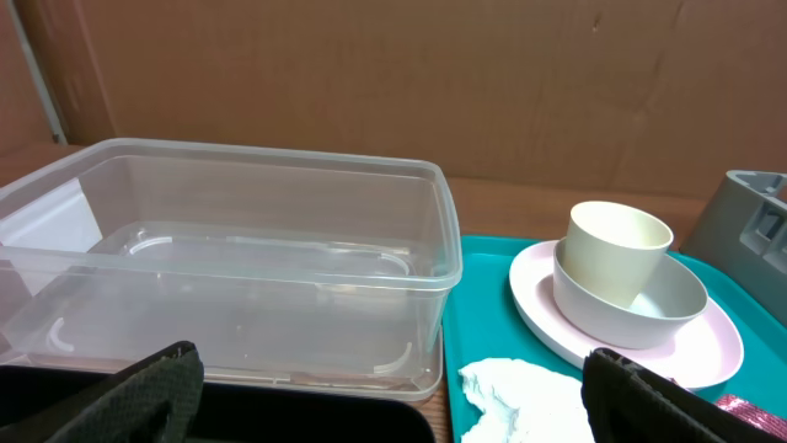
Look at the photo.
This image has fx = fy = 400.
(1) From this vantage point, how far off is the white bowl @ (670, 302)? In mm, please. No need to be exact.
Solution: 340
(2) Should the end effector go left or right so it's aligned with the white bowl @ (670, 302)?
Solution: right
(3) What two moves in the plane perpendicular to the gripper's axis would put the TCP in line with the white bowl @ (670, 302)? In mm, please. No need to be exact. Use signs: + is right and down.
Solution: (237, 139)
